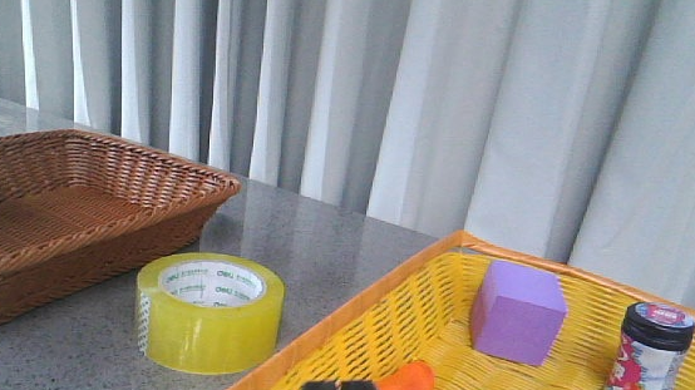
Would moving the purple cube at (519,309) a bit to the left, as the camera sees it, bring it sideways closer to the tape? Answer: Yes
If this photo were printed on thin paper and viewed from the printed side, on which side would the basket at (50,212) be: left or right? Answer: Left
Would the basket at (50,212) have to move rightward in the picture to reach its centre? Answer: Yes
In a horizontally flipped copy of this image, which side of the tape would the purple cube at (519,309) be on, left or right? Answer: Left
